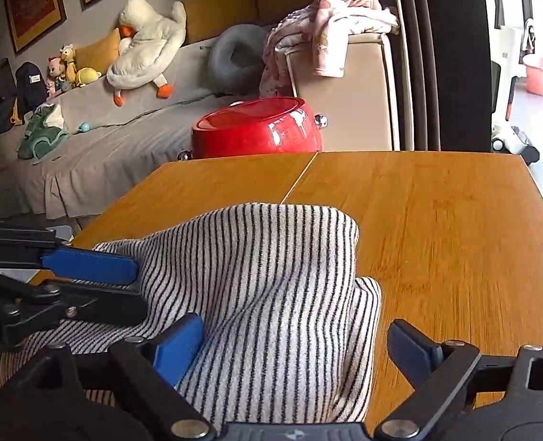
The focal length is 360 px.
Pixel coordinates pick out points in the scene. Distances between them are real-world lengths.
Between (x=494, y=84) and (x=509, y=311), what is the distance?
1.597 meters

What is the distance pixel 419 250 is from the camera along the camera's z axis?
0.868ft

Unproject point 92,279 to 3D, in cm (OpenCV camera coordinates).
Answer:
(-11.5, 3.6, 20.6)

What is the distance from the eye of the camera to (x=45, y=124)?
183.0 cm

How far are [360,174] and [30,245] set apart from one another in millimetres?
338

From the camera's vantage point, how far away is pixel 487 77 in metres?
1.107

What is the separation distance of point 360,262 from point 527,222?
6.34 inches

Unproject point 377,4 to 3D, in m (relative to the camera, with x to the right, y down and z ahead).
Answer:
(0.272, -0.588, 0.802)

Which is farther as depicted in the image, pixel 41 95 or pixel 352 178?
pixel 41 95

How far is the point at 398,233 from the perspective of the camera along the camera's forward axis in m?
0.289

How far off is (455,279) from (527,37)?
160.34 inches

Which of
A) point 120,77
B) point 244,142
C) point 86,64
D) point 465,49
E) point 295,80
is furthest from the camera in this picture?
point 86,64

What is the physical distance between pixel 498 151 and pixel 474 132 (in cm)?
40.6

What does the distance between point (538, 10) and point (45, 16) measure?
4521 mm

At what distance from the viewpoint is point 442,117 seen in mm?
1151

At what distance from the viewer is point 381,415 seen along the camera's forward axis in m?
0.157

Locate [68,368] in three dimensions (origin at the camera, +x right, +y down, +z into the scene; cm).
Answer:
(-5.3, 3.7, 7.5)

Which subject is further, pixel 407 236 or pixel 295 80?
pixel 295 80

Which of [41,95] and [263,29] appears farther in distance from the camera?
[41,95]

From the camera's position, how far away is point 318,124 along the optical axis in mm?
707

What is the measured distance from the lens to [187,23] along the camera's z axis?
61.69 inches

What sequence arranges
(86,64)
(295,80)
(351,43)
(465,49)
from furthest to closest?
1. (86,64)
2. (465,49)
3. (295,80)
4. (351,43)

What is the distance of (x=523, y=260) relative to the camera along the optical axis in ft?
0.729
